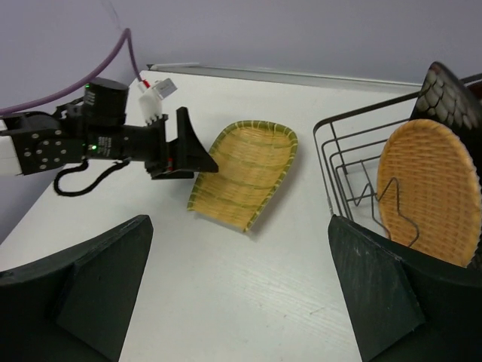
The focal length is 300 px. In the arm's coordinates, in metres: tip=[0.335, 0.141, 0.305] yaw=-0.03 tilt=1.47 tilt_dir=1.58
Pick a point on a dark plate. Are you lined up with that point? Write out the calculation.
Dark plate: pixel (451, 91)
Spot straight below the gripper: (317, 321)
Offset right in the picture: about 0.171 m
Offset up in the picture: about 0.158 m
Picture right, in the arm's axes = (cos(yaw), sin(yaw)) = (cos(-0.03), sin(-0.03)) = (1.000, -0.030)
Picture up, in the arm's axes = (-sin(yaw), cos(yaw)) = (0.030, 1.000)
Move = offset right * picture right + offset up * picture up = 0.171 * (1.000, -0.030) + 0.158 * (0.030, 1.000) = (0.176, 0.153) m
New position = tip + move = (0.335, 0.141) + (0.176, 0.153) = (0.511, 0.294) m
Distance to move = sqrt(0.176^2 + 0.153^2) = 0.233 m
Lined up (within 0.02 m)? 0.233 >= 0.02, so no
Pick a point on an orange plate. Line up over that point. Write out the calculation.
Orange plate: pixel (429, 189)
Spot straight below the gripper: (317, 321)
Offset right in the picture: about 0.146 m
Offset up in the picture: about 0.101 m
Picture right, in the arm's axes = (cos(yaw), sin(yaw)) = (cos(-0.03), sin(-0.03)) = (1.000, -0.030)
Picture up, in the arm's axes = (-sin(yaw), cos(yaw)) = (0.030, 1.000)
Move = offset right * picture right + offset up * picture up = 0.146 * (1.000, -0.030) + 0.101 * (0.030, 1.000) = (0.149, 0.097) m
New position = tip + move = (0.335, 0.141) + (0.149, 0.097) = (0.484, 0.238) m
Distance to move = sqrt(0.149^2 + 0.097^2) = 0.178 m
Lined up to begin with (within 0.02 m)? 0.178 >= 0.02, so no
